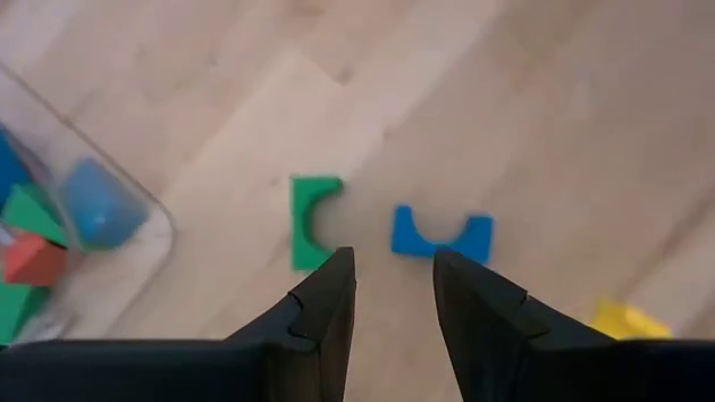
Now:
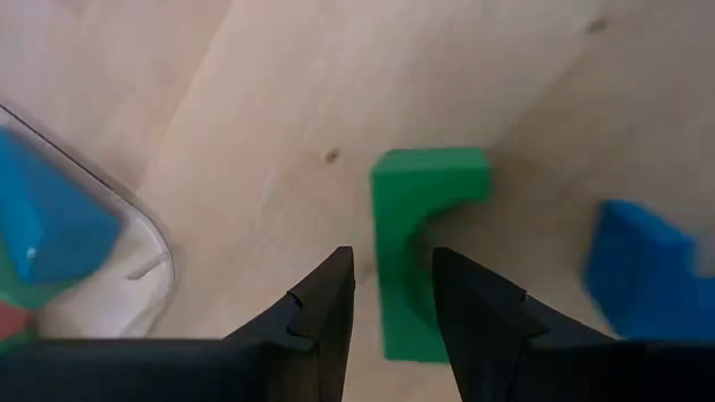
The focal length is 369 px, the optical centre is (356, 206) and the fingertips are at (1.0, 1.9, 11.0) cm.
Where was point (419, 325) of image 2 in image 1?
[308, 248]
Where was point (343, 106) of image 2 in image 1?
[292, 159]
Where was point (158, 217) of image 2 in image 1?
[172, 212]
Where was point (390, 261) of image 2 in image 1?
[297, 224]
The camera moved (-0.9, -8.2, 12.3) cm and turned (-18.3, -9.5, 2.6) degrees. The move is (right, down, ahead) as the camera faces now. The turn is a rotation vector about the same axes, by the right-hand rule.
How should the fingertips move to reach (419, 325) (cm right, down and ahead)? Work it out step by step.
Same point in image 1: (308, 248)
Lens distortion: small
Without the rotation = (308, 248) rotated by (18.3, 9.5, -2.6) degrees = (369, 130)
Disparity in y = 130 − 325 = -195 px
Pixels from centre = 130 − 206 = -76 px
Depth = (focal length × move down − pixels from centre × move ahead) ÷ disparity = (369 × (-8.2) − (-76) × 12.3) ÷ (-195) = (-3025.8 − (-934.8)) ÷ (-195) = -2091 ÷ (-195) = 10.7 cm
Right of the camera = (x − centre x) × depth ÷ focal length = (419 − 356) × 10.7 ÷ 369 = 1.8 cm
Down from the camera = (y − centre y) × depth ÷ focal length = (325 − 206) × 10.7 ÷ 369 = 3.5 cm
Offset = (right, down, depth) − fingertips = (1.8, 3.5, 10.7) − (1.0, 1.9, 11.0) = (0.8, 1.6, -0.3) cm
Would the fingertips close on that exact spot? maybe
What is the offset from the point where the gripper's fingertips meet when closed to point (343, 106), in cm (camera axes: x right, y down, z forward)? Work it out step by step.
Same point in image 1: (292, 159)
Lens distortion: small
Without the rotation = (292, 159) rotated by (18.3, 9.5, -2.6) degrees = (346, 33)
Disparity in y = 33 − 106 = -73 px
Pixels from centre = 33 − 206 = -173 px
Depth = (focal length × move down − pixels from centre × move ahead) ÷ disparity = (369 × (-8.2) − (-173) × 12.3) ÷ (-73) = (-3025.8 − (-2127.9)) ÷ (-73) = -897.9 ÷ (-73) = 12.3 cm
Right of the camera = (x − centre x) × depth ÷ focal length = (343 − 356) × 12.3 ÷ 369 = -0.4 cm
Down from the camera = (y − centre y) × depth ÷ focal length = (106 − 206) × 12.3 ÷ 369 = -3.3 cm
Offset = (right, down, depth) − fingertips = (-0.4, -3.3, 12.3) − (1.0, 1.9, 11.0) = (-1.4, -5.2, 1.3) cm
Would the fingertips close on that exact spot? no
